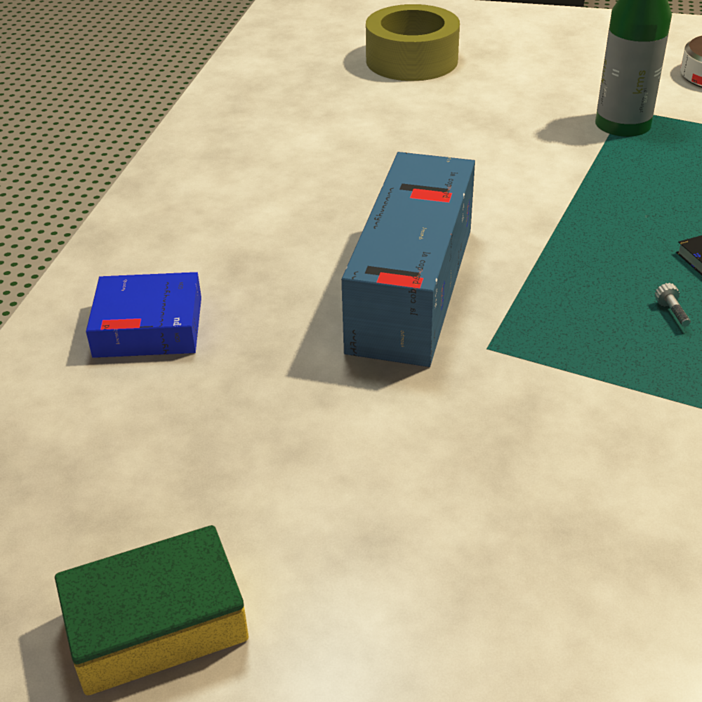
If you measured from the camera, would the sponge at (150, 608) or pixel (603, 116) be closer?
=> the sponge at (150, 608)
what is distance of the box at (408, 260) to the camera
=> 78.8 cm
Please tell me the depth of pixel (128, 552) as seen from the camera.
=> 62.4 cm
